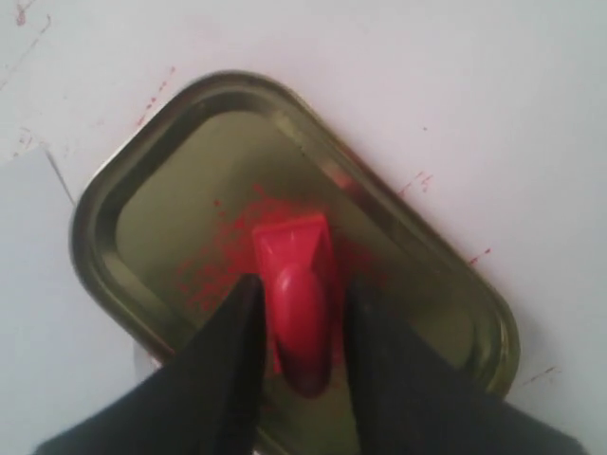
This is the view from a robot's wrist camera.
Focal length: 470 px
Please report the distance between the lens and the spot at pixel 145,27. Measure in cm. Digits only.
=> 13.8
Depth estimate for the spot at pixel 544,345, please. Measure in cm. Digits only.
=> 14.5
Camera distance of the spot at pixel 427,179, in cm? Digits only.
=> 14.2
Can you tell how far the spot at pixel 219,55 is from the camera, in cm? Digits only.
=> 13.8
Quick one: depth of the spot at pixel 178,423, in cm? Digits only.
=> 6.4
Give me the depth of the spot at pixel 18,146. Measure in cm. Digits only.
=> 14.0
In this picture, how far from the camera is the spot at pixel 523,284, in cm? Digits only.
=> 14.4
